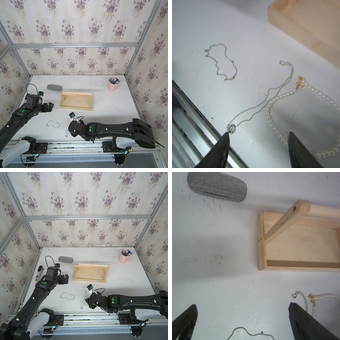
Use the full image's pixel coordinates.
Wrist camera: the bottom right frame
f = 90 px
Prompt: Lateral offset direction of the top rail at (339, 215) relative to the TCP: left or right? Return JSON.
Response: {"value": "right"}

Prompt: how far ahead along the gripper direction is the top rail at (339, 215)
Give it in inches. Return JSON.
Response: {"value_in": 3.6}

